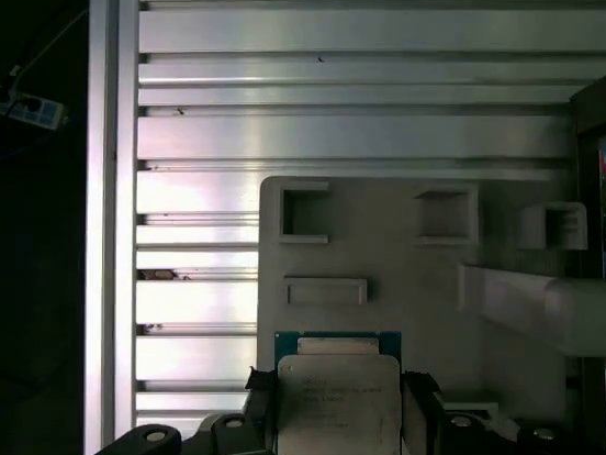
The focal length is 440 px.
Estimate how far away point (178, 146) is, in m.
0.317
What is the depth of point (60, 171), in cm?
111.5
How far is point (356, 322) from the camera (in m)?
0.304
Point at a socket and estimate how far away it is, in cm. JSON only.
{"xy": [48, 117], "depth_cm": 111.0}
